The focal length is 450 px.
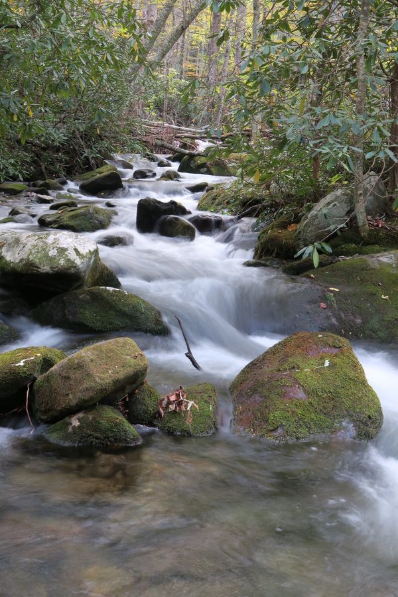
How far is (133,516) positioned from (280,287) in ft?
14.5

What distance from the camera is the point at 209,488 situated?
2770 mm

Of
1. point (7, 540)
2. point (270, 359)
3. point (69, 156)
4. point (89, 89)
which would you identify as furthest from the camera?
point (69, 156)

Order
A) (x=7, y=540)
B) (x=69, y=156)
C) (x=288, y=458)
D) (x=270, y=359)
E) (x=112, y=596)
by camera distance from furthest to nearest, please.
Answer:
(x=69, y=156) > (x=270, y=359) > (x=288, y=458) > (x=7, y=540) > (x=112, y=596)

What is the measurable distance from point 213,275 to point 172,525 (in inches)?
212

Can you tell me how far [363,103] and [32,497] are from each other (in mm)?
5507

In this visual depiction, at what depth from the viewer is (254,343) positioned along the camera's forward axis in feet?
19.0

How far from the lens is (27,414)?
3504 millimetres

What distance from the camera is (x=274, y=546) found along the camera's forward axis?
7.24 ft

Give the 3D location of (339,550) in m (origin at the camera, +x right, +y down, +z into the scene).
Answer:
(0.70, 1.27, 2.25)

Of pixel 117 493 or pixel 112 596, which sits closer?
pixel 112 596

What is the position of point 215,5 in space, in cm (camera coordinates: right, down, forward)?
(17, -298, 455)

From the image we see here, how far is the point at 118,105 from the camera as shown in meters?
11.4

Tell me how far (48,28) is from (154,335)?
362cm

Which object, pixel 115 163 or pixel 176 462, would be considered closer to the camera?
pixel 176 462

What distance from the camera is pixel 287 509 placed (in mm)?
2598

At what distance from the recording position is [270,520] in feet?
8.04

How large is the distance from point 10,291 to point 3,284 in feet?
0.44

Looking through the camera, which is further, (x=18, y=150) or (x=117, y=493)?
(x=18, y=150)

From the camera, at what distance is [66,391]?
3283mm

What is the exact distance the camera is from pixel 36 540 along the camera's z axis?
2.06 meters

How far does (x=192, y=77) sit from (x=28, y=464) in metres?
4.26

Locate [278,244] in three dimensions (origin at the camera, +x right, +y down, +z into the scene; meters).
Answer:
(1.33, -0.90, 7.46)
